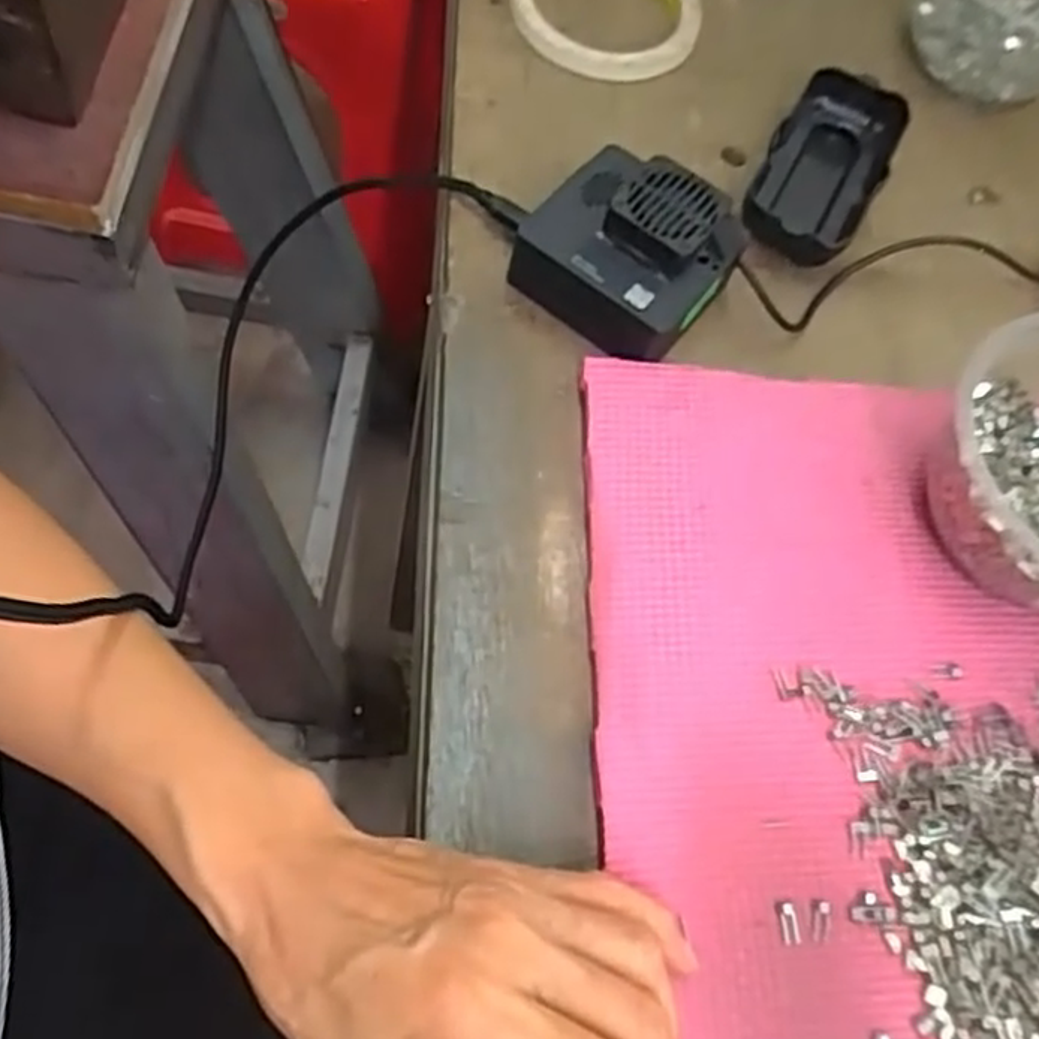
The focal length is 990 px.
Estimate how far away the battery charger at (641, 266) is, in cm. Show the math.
Edge pixels: (551, 194), (709, 304)
Actual size ~ 8.2 cm
Apparent size = sqrt((709 - 551)**2 + (304 - 194)**2) = 193 px
Depth = focal length * actual size / apparent size = 990 * 8.2 / 193 = 42.1 cm
